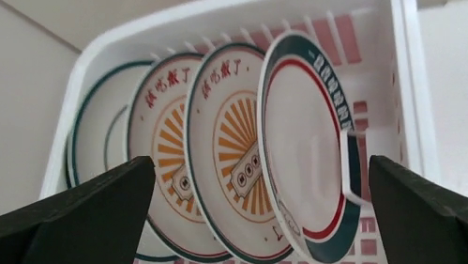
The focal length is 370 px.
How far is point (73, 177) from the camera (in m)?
0.260
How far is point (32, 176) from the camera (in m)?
0.489
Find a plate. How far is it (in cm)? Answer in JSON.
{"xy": [220, 139], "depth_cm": 27.3}
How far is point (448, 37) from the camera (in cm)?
39.0
